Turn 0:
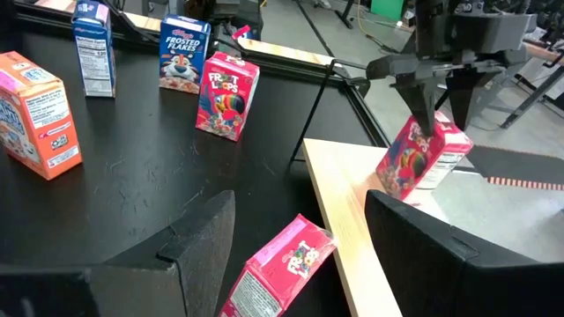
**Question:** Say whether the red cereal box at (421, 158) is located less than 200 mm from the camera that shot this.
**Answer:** no

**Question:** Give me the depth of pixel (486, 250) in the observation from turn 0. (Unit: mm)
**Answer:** 63 mm

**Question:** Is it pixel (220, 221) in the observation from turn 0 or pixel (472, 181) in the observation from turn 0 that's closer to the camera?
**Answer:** pixel (220, 221) in the observation from turn 0

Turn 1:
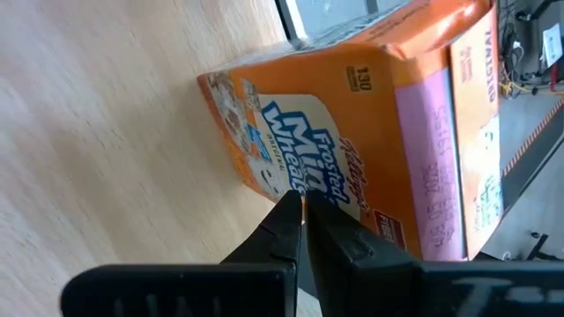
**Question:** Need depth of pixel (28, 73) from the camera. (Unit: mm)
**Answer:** 117 mm

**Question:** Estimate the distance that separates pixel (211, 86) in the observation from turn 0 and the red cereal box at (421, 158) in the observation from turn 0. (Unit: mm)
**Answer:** 311 mm

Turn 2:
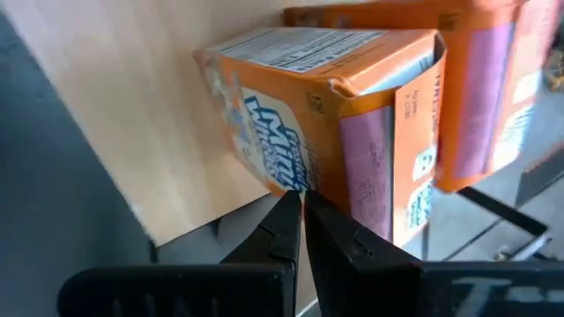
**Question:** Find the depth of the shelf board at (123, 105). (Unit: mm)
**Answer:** 159 mm

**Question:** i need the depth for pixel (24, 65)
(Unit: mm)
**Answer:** 167 mm

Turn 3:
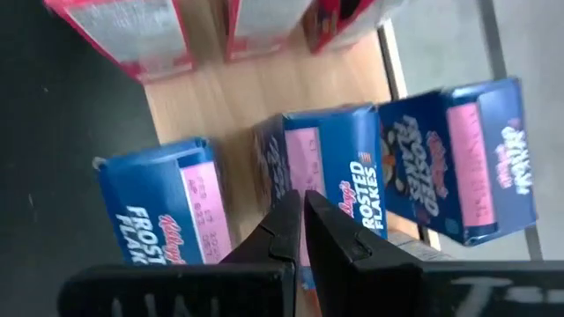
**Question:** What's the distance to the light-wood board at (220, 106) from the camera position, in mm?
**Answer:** 224 mm

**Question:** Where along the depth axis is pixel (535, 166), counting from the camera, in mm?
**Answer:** 1370 mm

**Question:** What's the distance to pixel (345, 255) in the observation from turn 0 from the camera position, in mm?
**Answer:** 326 mm

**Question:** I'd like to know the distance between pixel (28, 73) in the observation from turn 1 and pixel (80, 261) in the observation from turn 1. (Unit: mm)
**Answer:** 89 mm

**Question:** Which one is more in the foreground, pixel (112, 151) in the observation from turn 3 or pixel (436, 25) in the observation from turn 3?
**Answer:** pixel (112, 151) in the observation from turn 3

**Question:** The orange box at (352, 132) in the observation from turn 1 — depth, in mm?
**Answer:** 76 mm

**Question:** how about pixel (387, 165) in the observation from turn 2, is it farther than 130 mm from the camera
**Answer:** no

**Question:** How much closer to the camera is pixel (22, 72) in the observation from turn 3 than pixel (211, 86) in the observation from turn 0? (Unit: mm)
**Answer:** 188 mm

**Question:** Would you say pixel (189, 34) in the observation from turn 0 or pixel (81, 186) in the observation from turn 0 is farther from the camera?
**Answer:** pixel (189, 34) in the observation from turn 0

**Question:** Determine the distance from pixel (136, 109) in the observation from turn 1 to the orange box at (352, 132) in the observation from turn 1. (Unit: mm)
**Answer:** 112 mm

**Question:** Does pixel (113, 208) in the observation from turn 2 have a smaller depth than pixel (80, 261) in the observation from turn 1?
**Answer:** no

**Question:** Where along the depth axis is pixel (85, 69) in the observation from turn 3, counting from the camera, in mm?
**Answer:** 244 mm

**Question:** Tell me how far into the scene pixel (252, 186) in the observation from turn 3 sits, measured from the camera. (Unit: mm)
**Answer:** 231 mm

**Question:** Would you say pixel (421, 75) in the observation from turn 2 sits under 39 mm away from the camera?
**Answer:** no

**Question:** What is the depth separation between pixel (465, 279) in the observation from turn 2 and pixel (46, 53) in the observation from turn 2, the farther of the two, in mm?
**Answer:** 101 mm

